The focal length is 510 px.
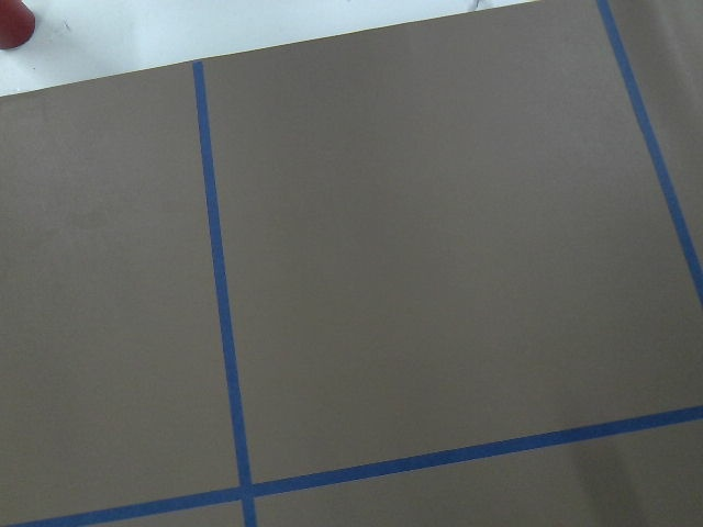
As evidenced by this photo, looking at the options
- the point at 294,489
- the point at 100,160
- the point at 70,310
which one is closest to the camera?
the point at 294,489

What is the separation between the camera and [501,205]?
1.481 feet

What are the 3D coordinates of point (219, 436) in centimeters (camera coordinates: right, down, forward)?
(-10.9, 13.9, 41.9)

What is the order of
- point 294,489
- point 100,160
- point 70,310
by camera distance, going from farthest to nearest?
point 100,160 → point 70,310 → point 294,489

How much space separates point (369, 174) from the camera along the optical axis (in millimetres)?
465

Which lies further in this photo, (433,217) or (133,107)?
(133,107)

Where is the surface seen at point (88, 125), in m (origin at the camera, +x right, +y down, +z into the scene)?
(-0.254, -0.136, 0.493)

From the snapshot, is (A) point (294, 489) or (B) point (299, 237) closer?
(A) point (294, 489)

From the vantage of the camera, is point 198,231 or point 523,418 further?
point 198,231

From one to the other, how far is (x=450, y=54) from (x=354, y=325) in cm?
27.5

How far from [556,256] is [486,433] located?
0.526ft

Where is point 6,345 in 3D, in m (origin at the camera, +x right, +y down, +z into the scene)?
(-0.304, 0.069, 0.447)

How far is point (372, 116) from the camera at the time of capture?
0.478 metres

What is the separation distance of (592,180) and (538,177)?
0.047 m

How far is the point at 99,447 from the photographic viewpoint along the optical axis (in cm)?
42.2

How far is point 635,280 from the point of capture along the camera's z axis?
0.429m

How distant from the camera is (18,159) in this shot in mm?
488

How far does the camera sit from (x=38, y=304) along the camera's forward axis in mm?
454

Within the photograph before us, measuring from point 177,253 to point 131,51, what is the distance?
321 millimetres

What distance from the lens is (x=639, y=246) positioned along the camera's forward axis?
0.436m

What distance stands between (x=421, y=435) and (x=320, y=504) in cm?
9.6

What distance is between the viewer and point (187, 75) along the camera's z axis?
0.499 meters

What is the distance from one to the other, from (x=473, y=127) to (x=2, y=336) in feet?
1.513
